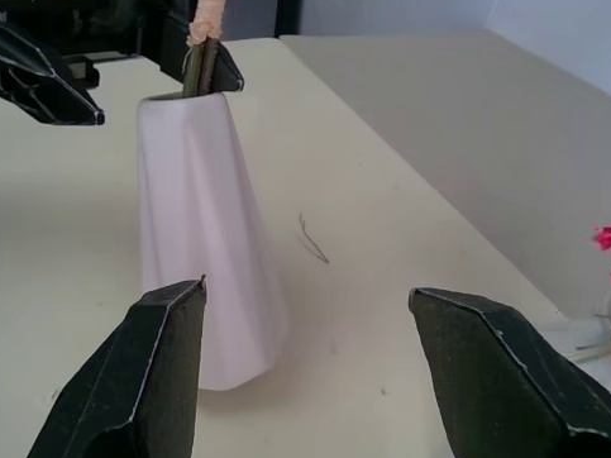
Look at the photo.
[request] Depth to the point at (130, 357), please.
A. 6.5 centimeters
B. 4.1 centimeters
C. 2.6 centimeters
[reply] A. 6.5 centimeters
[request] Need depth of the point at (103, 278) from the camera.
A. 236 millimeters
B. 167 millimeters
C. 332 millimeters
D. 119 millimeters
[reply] C. 332 millimeters
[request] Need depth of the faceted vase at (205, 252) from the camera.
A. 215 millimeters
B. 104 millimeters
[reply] A. 215 millimeters
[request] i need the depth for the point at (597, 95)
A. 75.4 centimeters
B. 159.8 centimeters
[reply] A. 75.4 centimeters
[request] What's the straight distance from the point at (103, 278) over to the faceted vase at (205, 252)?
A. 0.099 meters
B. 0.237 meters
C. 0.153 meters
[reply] C. 0.153 meters
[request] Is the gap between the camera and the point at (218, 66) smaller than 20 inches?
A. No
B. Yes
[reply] B. Yes
